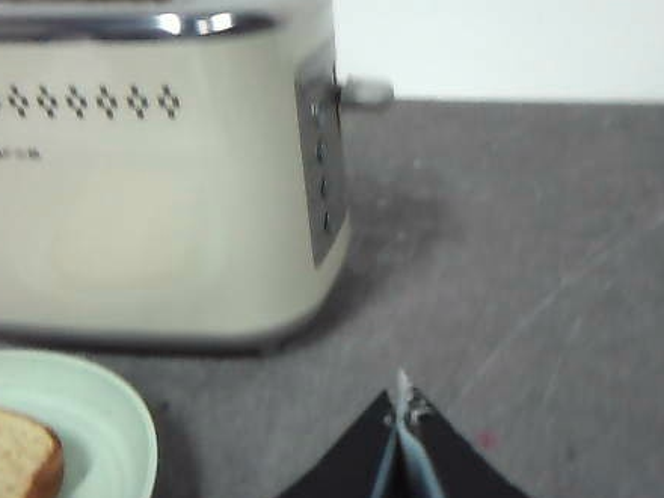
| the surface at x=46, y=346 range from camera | 398 mm. |
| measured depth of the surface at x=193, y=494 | 299 mm. |
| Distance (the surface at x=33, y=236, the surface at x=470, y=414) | 228 mm. |
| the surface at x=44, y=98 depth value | 307 mm. |
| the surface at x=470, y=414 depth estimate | 322 mm. |
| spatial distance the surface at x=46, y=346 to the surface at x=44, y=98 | 154 mm. |
